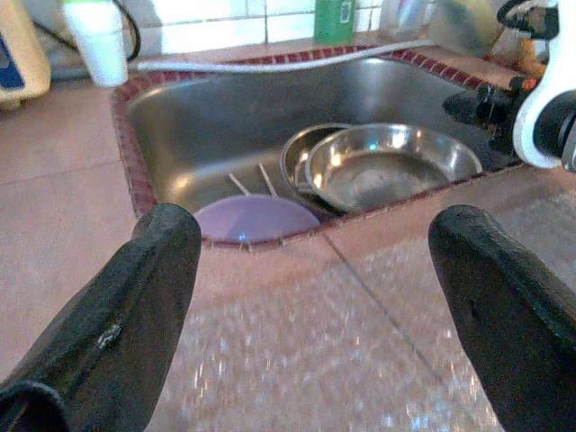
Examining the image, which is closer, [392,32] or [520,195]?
[520,195]

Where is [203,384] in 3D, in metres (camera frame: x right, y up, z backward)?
(-0.035, -0.069, -0.147)

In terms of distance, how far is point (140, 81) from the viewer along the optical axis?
1.381 ft

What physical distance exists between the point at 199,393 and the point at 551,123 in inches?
11.09

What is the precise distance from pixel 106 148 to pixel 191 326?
20.1 centimetres

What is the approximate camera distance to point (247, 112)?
0.499 meters

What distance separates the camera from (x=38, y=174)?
268 millimetres

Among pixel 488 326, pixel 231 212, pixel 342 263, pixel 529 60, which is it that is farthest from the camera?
pixel 529 60

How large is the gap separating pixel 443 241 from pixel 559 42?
0.244m

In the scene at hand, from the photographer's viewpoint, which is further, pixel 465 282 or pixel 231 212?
pixel 231 212

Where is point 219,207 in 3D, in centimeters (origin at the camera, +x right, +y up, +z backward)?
(-7.8, 1.0, -39.6)

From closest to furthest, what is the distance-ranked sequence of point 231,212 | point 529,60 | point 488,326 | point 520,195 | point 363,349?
1. point 488,326
2. point 363,349
3. point 520,195
4. point 231,212
5. point 529,60

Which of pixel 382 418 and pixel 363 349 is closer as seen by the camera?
pixel 382 418

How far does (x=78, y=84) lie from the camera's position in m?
0.404

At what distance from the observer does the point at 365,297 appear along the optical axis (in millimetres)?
183

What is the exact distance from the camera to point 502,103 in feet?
0.960

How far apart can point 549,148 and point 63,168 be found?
362 mm

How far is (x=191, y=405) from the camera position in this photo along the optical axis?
14.1cm

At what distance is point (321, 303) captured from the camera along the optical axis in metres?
0.180

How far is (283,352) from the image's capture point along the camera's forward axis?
0.158m

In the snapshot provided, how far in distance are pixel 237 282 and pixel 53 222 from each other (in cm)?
13.0

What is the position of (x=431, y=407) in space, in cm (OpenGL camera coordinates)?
(5.5, -7.4, -14.0)

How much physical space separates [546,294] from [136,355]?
0.242 ft
